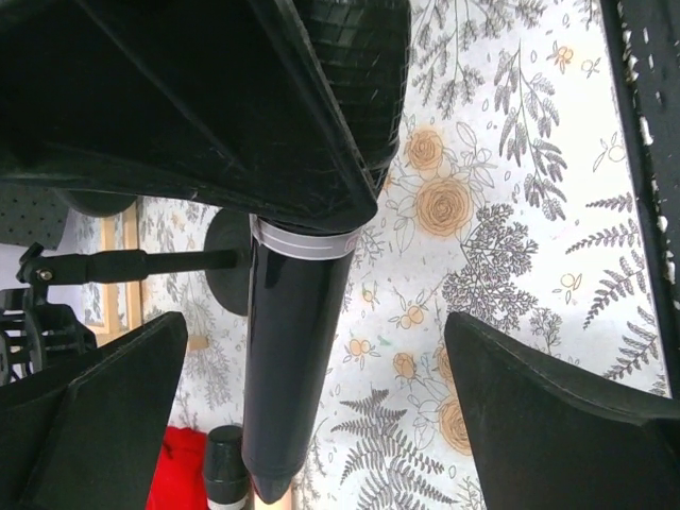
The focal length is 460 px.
<question>Figure out the distance from the fingertips to the round-based stand located at (x=227, y=236).</question>
<answer>Around 29.0 cm.</answer>
<question>Along the tool's pointing axis, how far past the tip is the red cloth located at (x=177, y=486)?</question>
<answer>Around 4.0 cm.</answer>
<question>For alignment with the red cloth located at (x=177, y=486), what lateral step should the arm take?</question>
<answer>14.9 cm to the left.</answer>
